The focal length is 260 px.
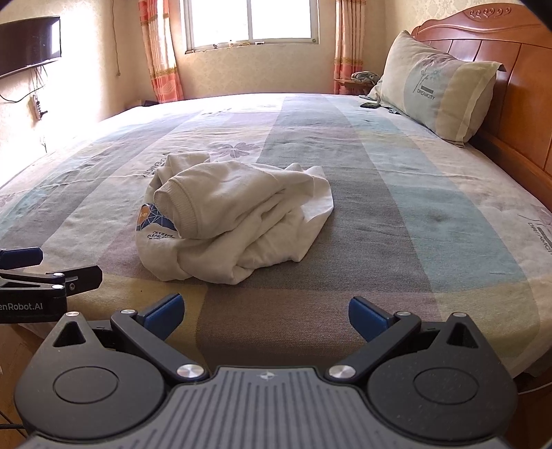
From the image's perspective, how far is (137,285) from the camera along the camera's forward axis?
265 mm

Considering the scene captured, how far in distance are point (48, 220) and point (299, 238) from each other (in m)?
0.505

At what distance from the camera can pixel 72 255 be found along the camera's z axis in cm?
30.7

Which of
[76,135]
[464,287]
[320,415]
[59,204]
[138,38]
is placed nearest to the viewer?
[320,415]

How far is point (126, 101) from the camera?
2241mm

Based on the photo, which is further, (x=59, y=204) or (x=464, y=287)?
(x=59, y=204)

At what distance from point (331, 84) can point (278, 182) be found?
2492 mm

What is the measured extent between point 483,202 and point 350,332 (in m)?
0.398

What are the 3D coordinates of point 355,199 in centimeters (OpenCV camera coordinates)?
(13.6, -5.9, 37.9)

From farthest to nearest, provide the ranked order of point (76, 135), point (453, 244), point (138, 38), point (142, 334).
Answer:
point (138, 38), point (76, 135), point (453, 244), point (142, 334)

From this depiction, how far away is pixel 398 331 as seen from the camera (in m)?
0.072

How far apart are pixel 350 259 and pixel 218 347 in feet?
0.556

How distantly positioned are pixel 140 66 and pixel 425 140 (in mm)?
2929

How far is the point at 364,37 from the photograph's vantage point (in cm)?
181.0

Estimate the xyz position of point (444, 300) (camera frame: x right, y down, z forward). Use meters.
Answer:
(0.187, 0.066, 0.221)

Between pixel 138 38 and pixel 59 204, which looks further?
pixel 138 38

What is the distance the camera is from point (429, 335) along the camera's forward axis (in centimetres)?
7.4

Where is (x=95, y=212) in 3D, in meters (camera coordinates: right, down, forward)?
(-0.314, -0.046, 0.394)

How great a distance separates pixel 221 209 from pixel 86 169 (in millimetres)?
618

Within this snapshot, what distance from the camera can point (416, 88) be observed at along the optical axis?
72.7 centimetres

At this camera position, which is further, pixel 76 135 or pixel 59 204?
pixel 76 135

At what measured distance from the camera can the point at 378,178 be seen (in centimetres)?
43.2

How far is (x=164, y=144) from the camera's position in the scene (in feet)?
2.149
